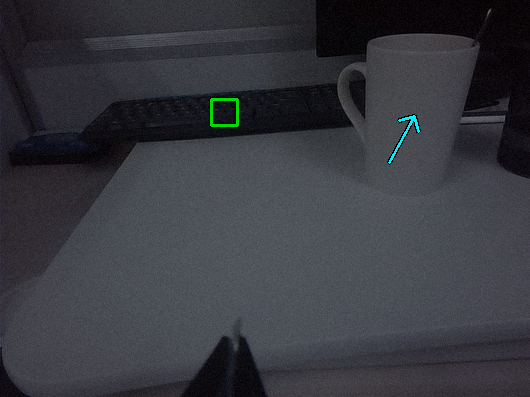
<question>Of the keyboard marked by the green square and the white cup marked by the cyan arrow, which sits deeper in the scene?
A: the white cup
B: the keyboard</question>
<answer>B</answer>
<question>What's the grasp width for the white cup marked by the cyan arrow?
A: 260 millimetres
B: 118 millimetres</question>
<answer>B</answer>
